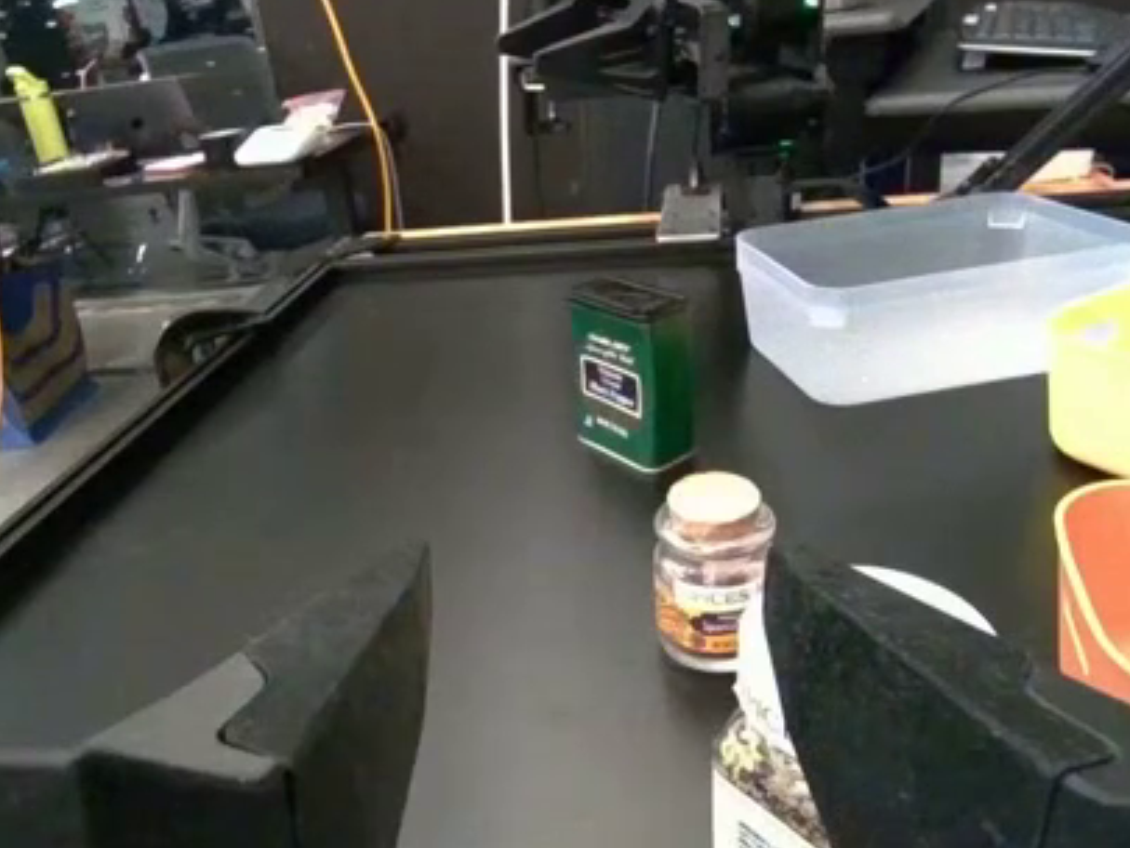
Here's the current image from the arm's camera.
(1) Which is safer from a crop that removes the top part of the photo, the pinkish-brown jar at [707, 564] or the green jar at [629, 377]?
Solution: the pinkish-brown jar
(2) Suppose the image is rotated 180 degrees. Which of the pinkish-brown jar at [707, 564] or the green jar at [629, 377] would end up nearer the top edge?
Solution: the pinkish-brown jar
